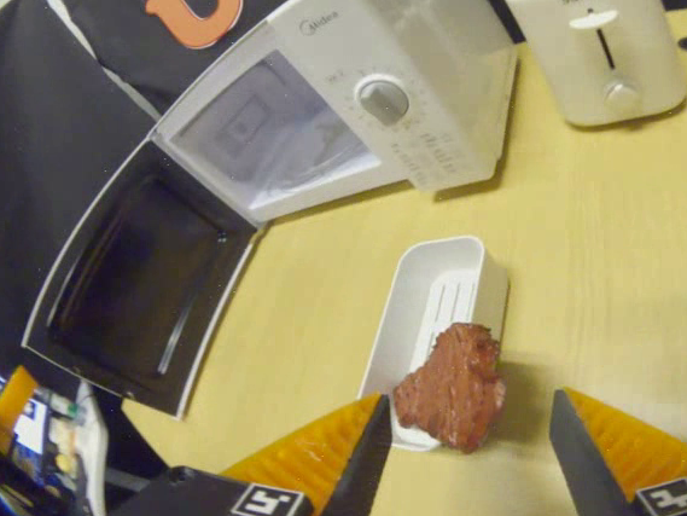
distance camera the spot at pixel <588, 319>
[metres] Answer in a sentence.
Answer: The spot at pixel <588, 319> lies at roughly 0.210 m from the camera.
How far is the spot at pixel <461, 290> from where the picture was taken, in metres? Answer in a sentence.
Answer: The picture puts the spot at pixel <461, 290> at a depth of 0.279 m.
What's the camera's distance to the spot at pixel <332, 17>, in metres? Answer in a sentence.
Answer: The scene depth at the spot at pixel <332, 17> is 0.224 m.
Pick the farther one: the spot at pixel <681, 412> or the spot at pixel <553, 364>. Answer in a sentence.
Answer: Between the spot at pixel <681, 412> and the spot at pixel <553, 364>, the object deeper in the scene is the spot at pixel <553, 364>.
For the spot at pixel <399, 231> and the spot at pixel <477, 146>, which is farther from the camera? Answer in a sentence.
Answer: Out of the spot at pixel <399, 231> and the spot at pixel <477, 146>, the one further from the camera is the spot at pixel <399, 231>.
